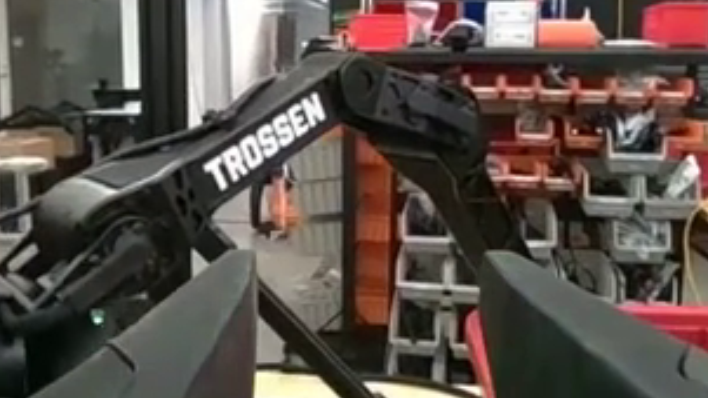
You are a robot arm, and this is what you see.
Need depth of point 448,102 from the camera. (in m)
Close to 0.54 metres.

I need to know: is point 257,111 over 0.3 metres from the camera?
Yep.

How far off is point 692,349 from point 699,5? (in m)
Approximately 2.31 metres.

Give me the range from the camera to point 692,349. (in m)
It's roughly 0.08 metres from the lens.

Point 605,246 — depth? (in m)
I'd say 2.24 metres.

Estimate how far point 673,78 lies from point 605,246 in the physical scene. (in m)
Approximately 0.50 metres.

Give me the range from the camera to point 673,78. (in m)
Roughly 2.14 metres from the viewpoint.

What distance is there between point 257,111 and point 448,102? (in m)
Straight line: 0.15 metres.

